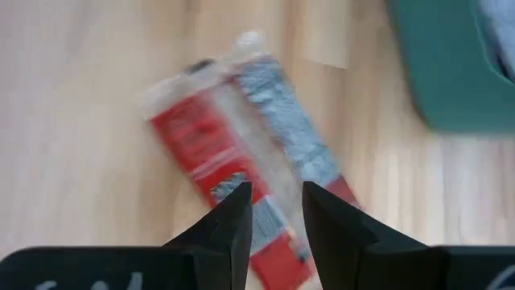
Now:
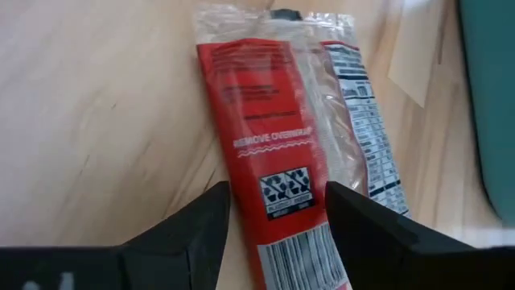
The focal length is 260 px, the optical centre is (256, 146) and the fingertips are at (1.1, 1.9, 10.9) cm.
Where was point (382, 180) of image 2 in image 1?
[304, 152]
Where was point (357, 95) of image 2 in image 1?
[274, 101]
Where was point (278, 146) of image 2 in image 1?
[218, 165]
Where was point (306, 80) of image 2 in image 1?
[228, 110]
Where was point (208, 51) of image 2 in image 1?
[155, 122]
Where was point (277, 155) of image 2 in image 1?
[218, 171]
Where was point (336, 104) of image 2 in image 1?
[256, 115]
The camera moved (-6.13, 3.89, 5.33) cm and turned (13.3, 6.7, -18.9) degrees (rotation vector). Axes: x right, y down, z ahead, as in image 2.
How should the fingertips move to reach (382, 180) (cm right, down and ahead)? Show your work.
In image 1: (304, 152)
Lens distortion: small
With the camera's turn undone = (304, 152) rotated by (-13.3, -6.7, 18.9) degrees = (260, 223)
Shift in x = 260 - 382 = -122 px
Pixels from centre = 260 - 256 = 4 px
Depth = (focal length * move right - pixels from centre * move ahead) / shift = (260 * (-6.13) - 4 * 5.33) / (-122) = (-1593.8 - 21.32) / (-122) = -1615.12 / (-122) = 13.2 cm
Right of the camera = (x - centre x) * depth / focal length = (382 - 256) * 13.2 / 260 = 6.4 cm
Down from the camera = (y - centre y) * depth / focal length = (180 - 146) * 13.2 / 260 = 1.7 cm
From the fingertips = (right, down, depth) - fingertips = (6.4, 1.7, 13.2) - (1.1, 1.9, 10.9) = (5.3, -0.2, 2.3) cm
Would closing now pinch that exact spot? no
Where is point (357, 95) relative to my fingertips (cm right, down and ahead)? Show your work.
In image 1: (274, 101)
Lens distortion: small
With the camera's turn undone = (274, 101) rotated by (-13.3, -6.7, 18.9) degrees = (248, 164)
Shift in x = 248 - 357 = -109 px
Pixels from centre = 248 - 256 = -8 px
Depth = (focal length * move right - pixels from centre * move ahead) / shift = (260 * (-6.13) - (-8) * 5.33) / (-109) = (-1593.8 - (-42.64)) / (-109) = -1551.16 / (-109) = 14.2 cm
Right of the camera = (x - centre x) * depth / focal length = (357 - 256) * 14.2 / 260 = 5.5 cm
Down from the camera = (y - centre y) * depth / focal length = (95 - 146) * 14.2 / 260 = -2.8 cm
From the fingertips = (right, down, depth) - fingertips = (5.5, -2.8, 14.2) - (1.1, 1.9, 10.9) = (4.4, -4.7, 3.3) cm
Would closing now pinch that exact spot? no
